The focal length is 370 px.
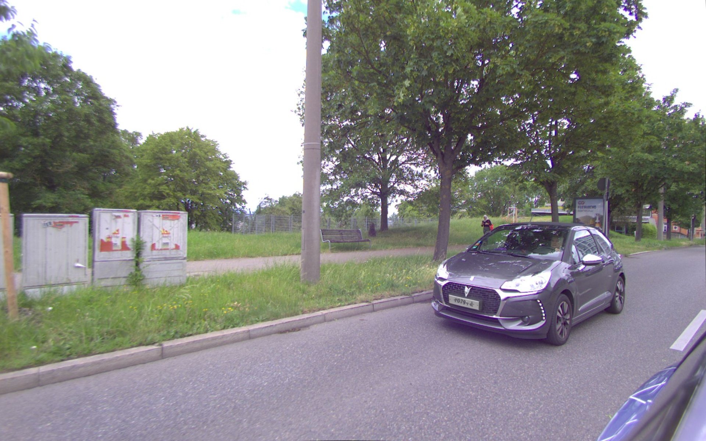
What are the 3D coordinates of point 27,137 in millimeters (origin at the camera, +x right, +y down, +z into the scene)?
(-18847, -4486, 21473)

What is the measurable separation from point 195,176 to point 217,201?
7.26 meters

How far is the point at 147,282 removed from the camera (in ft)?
20.4

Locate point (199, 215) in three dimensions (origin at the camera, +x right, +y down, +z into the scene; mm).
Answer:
(-17592, -98, 43174)

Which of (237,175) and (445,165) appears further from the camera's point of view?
(237,175)

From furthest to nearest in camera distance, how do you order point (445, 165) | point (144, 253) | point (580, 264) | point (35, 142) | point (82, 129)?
1. point (82, 129)
2. point (35, 142)
3. point (445, 165)
4. point (144, 253)
5. point (580, 264)

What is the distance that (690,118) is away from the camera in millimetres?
23994

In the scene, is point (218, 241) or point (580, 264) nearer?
point (580, 264)

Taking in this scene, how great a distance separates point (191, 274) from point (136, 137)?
59855 mm

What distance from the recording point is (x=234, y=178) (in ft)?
162

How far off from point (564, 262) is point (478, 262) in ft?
3.47

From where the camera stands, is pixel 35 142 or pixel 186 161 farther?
pixel 186 161

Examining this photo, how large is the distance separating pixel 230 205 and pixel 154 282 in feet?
161

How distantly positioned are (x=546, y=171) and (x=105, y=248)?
45.5 feet

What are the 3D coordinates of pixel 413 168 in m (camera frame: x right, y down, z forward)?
(4.18, -2.92, 23.45)

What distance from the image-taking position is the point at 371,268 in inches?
345

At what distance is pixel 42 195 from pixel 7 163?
104 inches

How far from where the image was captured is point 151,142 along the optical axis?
135 feet

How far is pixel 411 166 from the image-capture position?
75.0 ft

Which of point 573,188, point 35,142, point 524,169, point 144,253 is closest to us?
point 144,253

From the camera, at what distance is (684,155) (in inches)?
872

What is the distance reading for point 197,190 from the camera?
41.5m

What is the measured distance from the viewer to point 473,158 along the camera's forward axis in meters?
10.3
